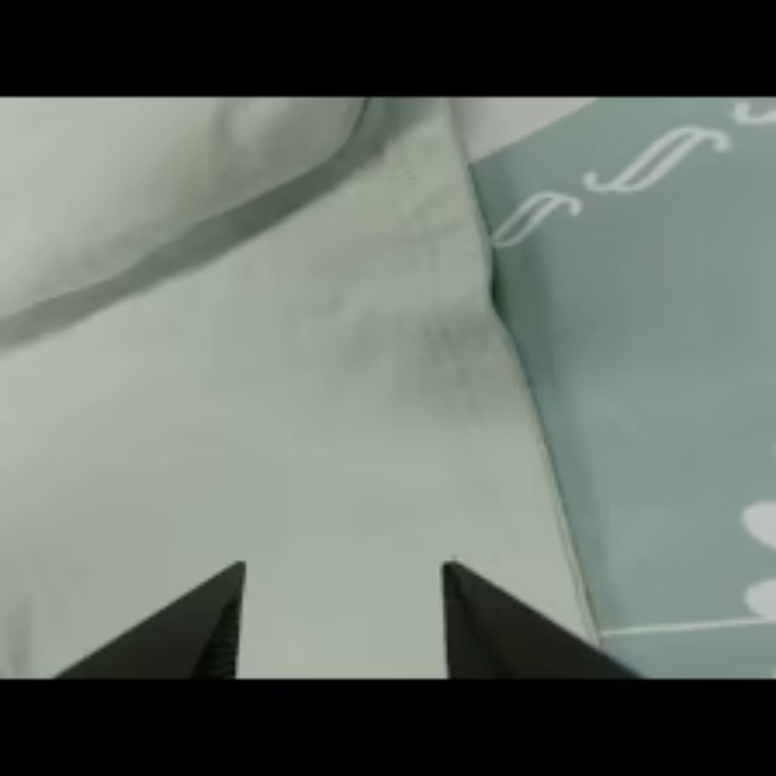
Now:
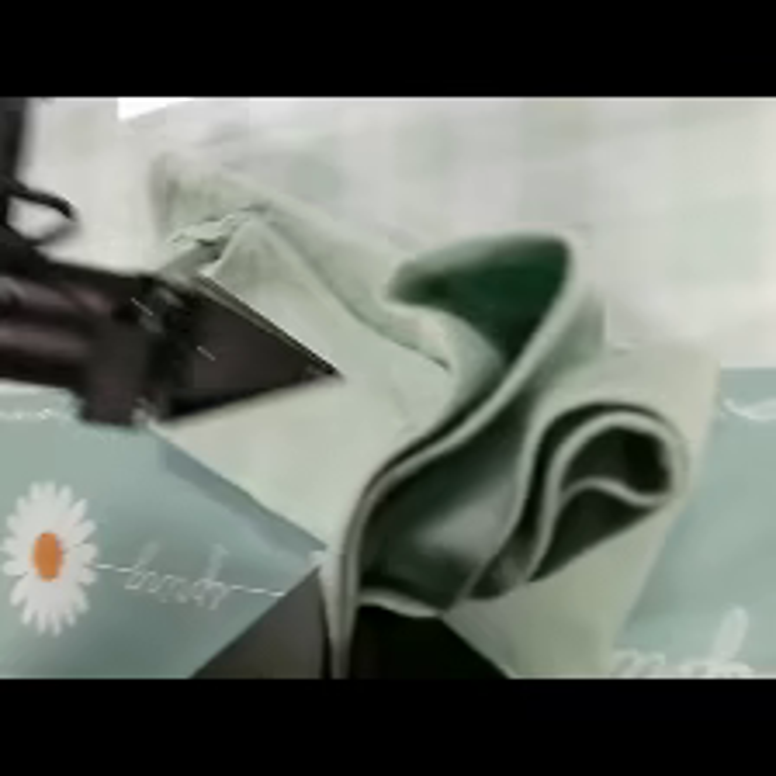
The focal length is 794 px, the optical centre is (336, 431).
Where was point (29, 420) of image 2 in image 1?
out of view
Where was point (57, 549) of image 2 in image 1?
out of view
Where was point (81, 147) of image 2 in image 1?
out of view
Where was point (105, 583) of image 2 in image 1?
out of view
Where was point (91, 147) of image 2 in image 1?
out of view
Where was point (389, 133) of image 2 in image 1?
out of view
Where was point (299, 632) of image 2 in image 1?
on the gripper
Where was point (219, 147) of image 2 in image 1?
out of view
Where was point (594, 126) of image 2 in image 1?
out of view
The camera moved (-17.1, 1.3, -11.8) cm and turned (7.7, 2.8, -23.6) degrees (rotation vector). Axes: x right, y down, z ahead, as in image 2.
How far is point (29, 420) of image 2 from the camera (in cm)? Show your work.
In image 1: out of view, so can't triangulate
Estimated depth ≈ 66.4 cm
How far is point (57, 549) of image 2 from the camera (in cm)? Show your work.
In image 1: out of view, so can't triangulate
Estimated depth ≈ 63.0 cm
